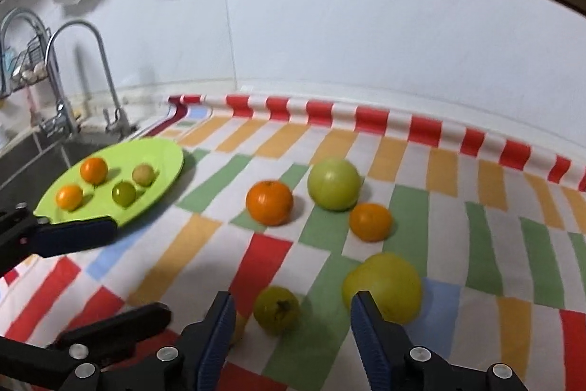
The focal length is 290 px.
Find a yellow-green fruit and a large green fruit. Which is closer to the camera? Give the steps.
Yellow-green fruit: at (392, 281), depth: about 15.6 cm
Large green fruit: at (335, 182), depth: about 24.8 cm
Compare the depths: 15.6 < 24.8
Closer to the camera: yellow-green fruit
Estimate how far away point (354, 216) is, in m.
0.233
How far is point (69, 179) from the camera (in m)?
0.330
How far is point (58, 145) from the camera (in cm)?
55.8
